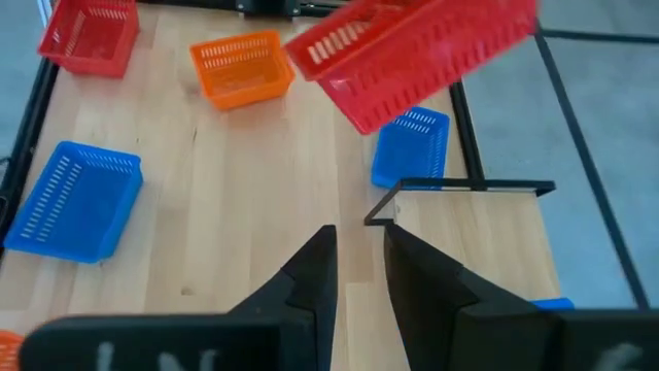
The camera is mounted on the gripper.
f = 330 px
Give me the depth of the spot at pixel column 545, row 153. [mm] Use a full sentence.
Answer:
The spot at pixel column 545, row 153 has a depth from the camera of 1691 mm.
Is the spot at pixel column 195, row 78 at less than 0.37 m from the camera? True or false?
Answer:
False.
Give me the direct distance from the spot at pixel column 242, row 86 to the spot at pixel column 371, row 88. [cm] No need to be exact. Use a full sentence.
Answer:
The distance from the spot at pixel column 242, row 86 to the spot at pixel column 371, row 88 is 46 cm.
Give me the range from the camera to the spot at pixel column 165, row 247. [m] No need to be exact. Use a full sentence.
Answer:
From where the picture was taken, the spot at pixel column 165, row 247 is about 0.49 m away.
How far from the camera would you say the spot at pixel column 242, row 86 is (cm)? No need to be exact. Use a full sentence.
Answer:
The range from the camera to the spot at pixel column 242, row 86 is 61 cm.
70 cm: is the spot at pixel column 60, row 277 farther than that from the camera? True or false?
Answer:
False.
